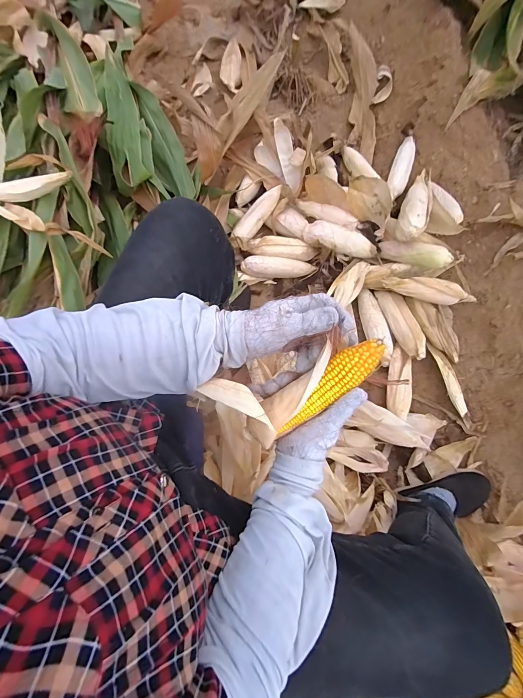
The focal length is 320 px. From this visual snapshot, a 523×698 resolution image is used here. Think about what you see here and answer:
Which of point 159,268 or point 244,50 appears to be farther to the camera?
point 244,50

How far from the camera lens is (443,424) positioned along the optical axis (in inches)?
31.17

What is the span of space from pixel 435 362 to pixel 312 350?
606mm

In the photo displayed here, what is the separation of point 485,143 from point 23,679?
1182mm

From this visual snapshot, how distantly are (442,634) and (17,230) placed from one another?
0.971m

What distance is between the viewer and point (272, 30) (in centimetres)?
107.7

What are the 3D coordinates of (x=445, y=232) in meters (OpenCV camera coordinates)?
(0.463, -0.292, 0.806)

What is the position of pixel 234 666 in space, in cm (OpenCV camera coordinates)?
(-2.4, 28.0, 28.3)

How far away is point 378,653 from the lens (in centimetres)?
32.5

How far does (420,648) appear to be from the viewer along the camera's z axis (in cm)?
31.7

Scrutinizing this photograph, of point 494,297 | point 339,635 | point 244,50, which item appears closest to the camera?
point 339,635

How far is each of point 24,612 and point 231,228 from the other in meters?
0.887

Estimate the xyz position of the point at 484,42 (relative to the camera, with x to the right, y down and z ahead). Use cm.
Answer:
(65.4, -90.0, 94.1)

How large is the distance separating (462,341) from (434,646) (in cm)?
69.9

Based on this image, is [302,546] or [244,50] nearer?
[302,546]

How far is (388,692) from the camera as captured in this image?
33.0 cm

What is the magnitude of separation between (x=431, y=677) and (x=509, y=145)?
1.103 m

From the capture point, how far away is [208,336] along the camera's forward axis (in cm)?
38.1

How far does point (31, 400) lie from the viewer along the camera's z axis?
263 millimetres

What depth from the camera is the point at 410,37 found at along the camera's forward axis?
3.151 feet

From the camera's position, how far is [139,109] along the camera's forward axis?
868mm

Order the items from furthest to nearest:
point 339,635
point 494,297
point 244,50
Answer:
point 244,50 → point 494,297 → point 339,635
